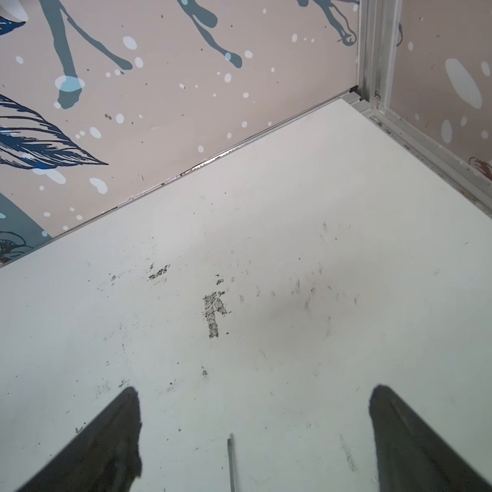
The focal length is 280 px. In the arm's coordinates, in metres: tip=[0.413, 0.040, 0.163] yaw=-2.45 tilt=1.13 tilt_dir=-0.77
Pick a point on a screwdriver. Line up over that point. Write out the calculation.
Screwdriver: at (231, 462)
Going straight down, the gripper lands at: (302, 436)
Gap right in the image: about -0.056 m
Gap up in the image: about -0.014 m
Image right, in the arm's axes = (cos(yaw), sin(yaw)) = (cos(-2.45), sin(-2.45)) = (-0.770, -0.638)
Image up, in the arm's axes = (-sin(yaw), cos(yaw)) = (0.638, -0.770)
Move = gap right * image right + gap up * image up = -0.056 * (-0.770, -0.638) + (-0.014) * (0.638, -0.770) = (0.034, 0.047) m
Goal = tip + move = (0.413, 0.040) + (0.034, 0.047) = (0.447, 0.087) m
Length of the move = sqrt(0.034^2 + 0.047^2) = 0.058 m
Lined up to begin with (within 0.02 m)? 0.058 >= 0.02, so no
